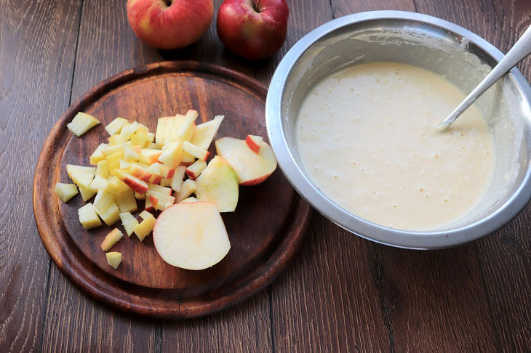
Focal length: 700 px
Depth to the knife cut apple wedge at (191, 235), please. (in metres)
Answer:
0.584 metres.
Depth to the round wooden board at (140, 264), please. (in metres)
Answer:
0.592 metres.
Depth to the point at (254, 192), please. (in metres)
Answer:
0.630 metres.
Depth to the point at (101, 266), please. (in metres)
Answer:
0.590 metres.
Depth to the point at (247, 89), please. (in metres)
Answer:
0.679 metres.
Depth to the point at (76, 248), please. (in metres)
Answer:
0.596 metres.
